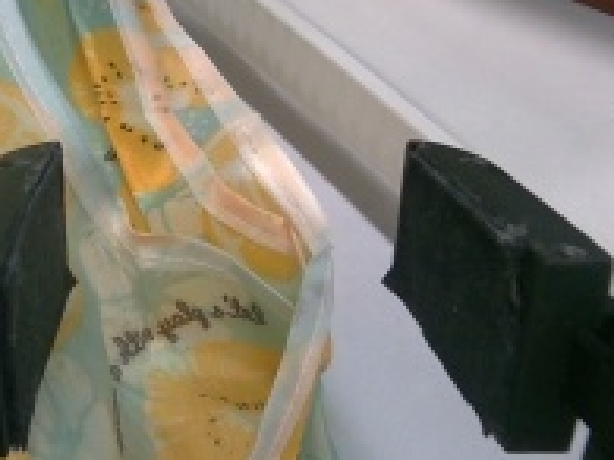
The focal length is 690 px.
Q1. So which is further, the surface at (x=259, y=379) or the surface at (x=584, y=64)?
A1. surface at (x=584, y=64)

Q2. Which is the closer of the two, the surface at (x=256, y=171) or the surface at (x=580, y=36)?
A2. surface at (x=256, y=171)

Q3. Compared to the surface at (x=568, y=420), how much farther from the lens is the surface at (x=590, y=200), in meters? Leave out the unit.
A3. 0.113

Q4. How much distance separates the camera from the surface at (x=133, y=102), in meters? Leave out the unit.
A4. 0.169

